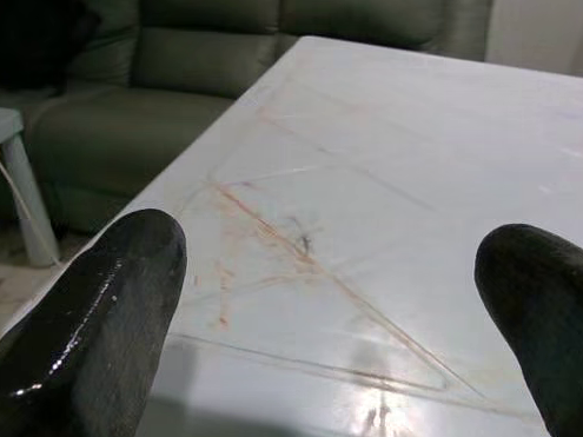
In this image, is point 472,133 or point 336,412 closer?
point 336,412

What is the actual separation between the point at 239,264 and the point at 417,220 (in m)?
0.13

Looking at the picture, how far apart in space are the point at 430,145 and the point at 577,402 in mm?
401

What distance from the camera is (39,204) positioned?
1.18m

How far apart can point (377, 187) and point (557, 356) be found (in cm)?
29.2

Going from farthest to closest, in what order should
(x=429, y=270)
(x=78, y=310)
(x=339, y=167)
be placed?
(x=339, y=167) > (x=429, y=270) > (x=78, y=310)

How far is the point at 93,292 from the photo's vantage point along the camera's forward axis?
68mm

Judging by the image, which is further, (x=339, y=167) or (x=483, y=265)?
(x=339, y=167)

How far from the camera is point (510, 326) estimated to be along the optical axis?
9.2 cm

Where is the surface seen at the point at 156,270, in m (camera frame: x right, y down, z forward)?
(-0.024, 0.009, 0.085)

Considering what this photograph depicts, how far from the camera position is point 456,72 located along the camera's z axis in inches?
32.65

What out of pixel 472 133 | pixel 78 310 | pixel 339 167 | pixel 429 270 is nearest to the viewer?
pixel 78 310

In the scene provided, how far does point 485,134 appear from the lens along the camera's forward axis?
493 mm

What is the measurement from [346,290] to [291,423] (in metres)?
0.09

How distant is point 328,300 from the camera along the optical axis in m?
0.25

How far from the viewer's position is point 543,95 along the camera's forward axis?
77.7 centimetres

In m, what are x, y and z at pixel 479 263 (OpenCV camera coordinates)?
(0.041, 0.010, 0.103)

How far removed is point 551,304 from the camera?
78 mm

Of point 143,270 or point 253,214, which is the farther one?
point 253,214

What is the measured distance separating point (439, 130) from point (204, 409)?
38.7 centimetres

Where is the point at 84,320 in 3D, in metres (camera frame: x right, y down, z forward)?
(-0.027, 0.013, 0.064)

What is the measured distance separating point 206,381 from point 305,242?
0.11 meters

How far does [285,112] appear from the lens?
498mm
